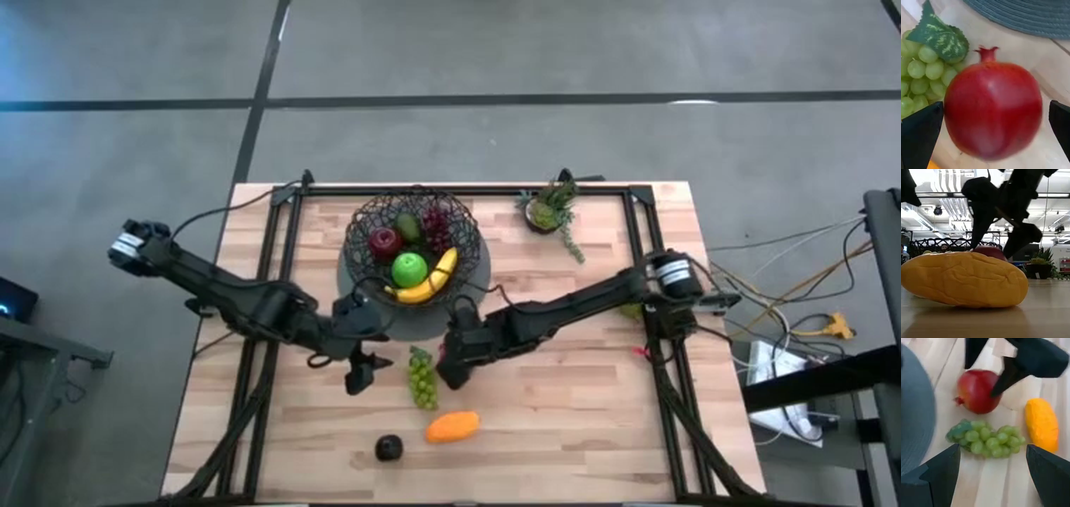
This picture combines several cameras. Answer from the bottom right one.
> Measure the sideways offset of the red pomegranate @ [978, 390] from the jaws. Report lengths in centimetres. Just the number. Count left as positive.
1.4
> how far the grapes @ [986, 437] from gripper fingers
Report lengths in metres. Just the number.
0.127
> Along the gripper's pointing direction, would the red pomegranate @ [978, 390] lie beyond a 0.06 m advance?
yep
